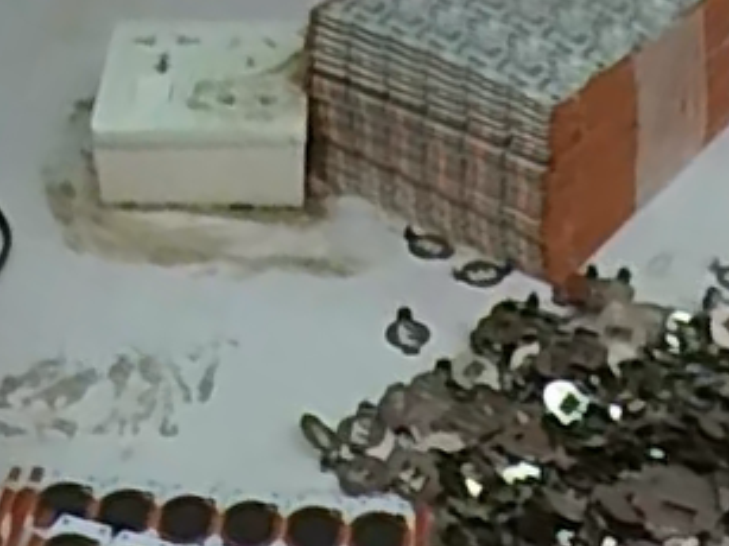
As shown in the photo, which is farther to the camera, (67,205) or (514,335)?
(67,205)

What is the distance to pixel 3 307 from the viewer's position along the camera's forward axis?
1.668 ft

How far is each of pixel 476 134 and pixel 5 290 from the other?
19.0cm

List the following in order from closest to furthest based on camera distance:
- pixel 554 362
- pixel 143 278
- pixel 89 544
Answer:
1. pixel 89 544
2. pixel 554 362
3. pixel 143 278

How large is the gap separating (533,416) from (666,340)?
6.7 centimetres

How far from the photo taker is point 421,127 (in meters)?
0.52

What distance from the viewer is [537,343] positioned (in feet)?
1.60

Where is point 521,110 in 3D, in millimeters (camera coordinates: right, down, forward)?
(57, -59, 497)

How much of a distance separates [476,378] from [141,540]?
14.8cm

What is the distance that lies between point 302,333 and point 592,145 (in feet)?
0.42

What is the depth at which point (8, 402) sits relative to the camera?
469 millimetres

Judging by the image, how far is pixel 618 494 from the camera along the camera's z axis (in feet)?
1.31

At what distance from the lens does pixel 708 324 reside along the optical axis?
49.7 cm

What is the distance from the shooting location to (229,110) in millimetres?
547

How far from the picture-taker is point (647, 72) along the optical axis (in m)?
0.53

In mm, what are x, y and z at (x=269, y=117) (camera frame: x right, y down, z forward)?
(-39, -63, 547)

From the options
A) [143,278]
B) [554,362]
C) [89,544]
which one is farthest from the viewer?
[143,278]

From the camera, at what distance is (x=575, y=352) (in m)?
0.48

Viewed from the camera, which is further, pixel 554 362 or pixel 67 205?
pixel 67 205

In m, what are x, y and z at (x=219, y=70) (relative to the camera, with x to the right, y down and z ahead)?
(-0.061, -0.086, 0.571)

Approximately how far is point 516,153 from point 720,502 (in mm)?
165

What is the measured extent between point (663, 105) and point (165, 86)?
0.20m

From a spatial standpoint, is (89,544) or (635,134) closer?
(89,544)
